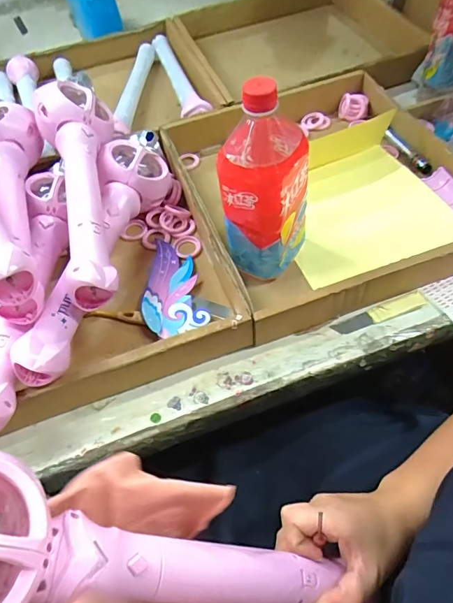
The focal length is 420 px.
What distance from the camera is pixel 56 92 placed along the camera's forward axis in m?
0.521

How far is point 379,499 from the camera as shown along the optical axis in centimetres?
35.3

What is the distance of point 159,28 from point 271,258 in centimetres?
58.9

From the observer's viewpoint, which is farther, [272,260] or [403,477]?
[272,260]

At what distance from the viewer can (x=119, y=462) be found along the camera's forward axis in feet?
0.967

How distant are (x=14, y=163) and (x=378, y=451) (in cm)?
55.3

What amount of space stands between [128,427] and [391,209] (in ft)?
1.425

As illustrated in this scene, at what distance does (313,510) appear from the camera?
1.070ft

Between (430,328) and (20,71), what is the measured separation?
811mm

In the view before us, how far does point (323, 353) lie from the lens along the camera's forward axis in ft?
1.534

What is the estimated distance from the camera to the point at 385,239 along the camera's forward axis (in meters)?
0.552

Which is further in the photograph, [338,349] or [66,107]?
[66,107]

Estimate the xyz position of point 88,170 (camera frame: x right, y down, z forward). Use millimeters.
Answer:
(-158, -151, 486)

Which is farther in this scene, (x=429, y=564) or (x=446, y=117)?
(x=446, y=117)

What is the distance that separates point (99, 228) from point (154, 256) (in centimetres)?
12.6

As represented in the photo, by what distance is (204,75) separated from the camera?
69.9 cm

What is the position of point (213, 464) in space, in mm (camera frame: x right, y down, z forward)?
(-16, 201, 524)

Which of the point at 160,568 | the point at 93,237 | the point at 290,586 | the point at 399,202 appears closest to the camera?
the point at 160,568

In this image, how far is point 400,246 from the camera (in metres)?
0.545

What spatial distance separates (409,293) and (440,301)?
35mm

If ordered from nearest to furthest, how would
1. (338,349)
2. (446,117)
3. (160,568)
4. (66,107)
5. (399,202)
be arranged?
(160,568)
(338,349)
(66,107)
(399,202)
(446,117)

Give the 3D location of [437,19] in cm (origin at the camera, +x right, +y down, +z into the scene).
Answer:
(31.7, -42.2, 63.5)

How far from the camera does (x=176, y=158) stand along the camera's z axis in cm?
59.1
